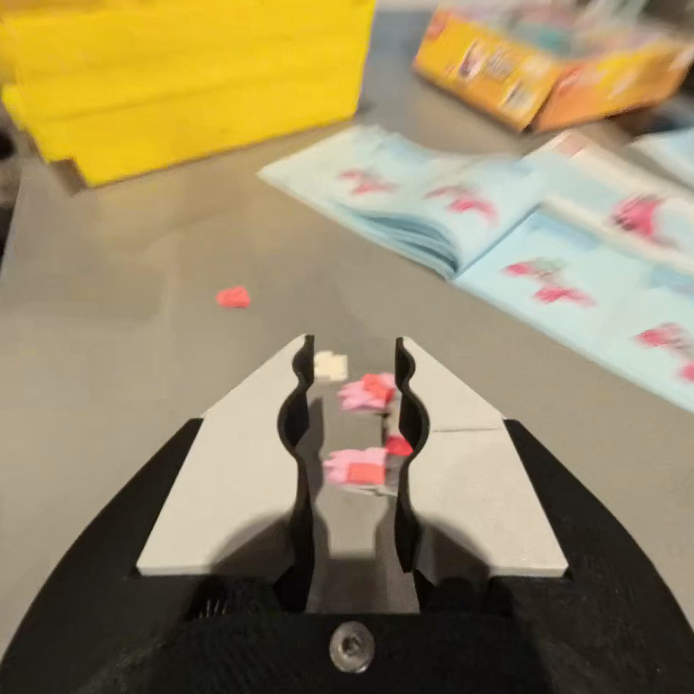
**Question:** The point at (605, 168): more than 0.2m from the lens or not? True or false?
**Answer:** true

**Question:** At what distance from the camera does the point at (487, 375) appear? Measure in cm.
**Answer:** about 22.2cm

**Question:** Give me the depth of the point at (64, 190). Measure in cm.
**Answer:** about 31.3cm

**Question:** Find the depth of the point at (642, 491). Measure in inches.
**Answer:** about 7.1in

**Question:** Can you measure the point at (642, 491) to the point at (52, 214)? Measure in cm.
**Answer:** about 40.4cm

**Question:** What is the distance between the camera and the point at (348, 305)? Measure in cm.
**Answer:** about 25.2cm

